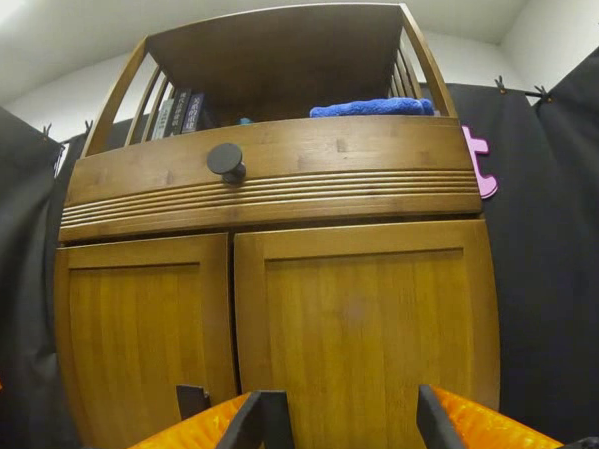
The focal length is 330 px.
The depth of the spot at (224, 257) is 34.6 centimeters.
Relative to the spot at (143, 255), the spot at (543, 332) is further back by 47.0 centimeters.
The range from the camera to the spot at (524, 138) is 106.1 centimeters.
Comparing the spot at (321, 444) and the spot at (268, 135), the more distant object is the spot at (268, 135).
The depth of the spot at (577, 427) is 54.3 centimeters.
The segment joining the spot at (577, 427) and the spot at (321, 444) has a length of 105.9 centimeters.
